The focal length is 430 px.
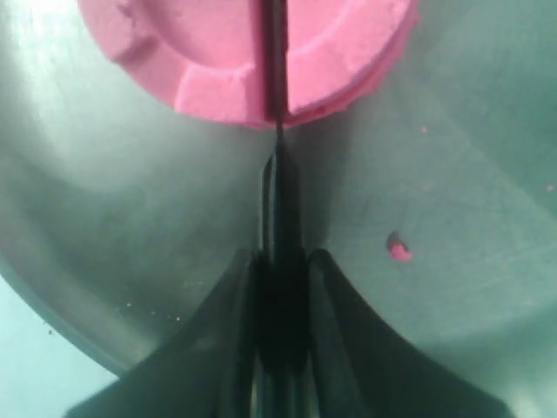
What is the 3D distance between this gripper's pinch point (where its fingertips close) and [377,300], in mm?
28

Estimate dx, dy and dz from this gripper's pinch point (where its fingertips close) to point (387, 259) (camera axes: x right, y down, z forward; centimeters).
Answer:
(3.0, -1.4, 0.2)

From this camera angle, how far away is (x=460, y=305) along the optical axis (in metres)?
0.12

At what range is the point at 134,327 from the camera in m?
0.13

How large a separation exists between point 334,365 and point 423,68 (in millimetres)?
78

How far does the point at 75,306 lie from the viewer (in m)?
0.13

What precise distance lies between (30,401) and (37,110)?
0.11 m

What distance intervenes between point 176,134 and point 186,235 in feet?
0.10

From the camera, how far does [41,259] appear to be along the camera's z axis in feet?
0.41

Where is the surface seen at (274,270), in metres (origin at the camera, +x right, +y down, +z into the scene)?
(-0.001, 0.020, 0.108)

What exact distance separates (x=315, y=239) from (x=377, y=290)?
2.3cm

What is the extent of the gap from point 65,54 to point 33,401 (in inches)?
4.82

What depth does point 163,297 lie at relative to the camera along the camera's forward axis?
0.13 metres

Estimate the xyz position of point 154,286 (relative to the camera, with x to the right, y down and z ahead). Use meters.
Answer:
(-0.037, 0.030, 0.131)

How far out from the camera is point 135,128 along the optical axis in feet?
0.40

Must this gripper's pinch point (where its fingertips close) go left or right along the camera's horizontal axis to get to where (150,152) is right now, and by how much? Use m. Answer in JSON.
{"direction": "left", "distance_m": 0.038}

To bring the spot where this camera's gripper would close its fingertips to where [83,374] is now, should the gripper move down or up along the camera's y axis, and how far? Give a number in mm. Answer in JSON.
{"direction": "down", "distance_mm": 31}

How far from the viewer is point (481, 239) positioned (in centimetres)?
11.9

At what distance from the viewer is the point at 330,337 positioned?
0.254 feet

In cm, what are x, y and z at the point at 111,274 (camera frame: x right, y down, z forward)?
(-5.0, 2.6, 13.0)

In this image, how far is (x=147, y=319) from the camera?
13.2 cm
